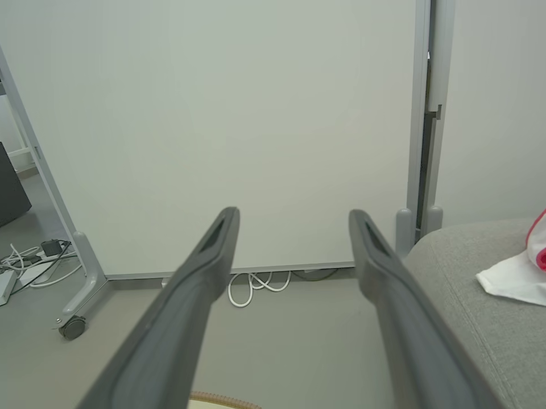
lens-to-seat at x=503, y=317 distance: 26.0 centimeters
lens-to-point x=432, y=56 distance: 56.6 centimeters
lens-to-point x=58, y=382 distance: 68.9 centimeters
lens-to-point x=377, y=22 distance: 54.8 centimeters
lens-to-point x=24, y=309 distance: 96.9 centimeters
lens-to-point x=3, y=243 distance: 158.1 centimeters
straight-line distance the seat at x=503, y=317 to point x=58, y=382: 92.3 centimeters
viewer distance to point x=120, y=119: 71.1 centimeters
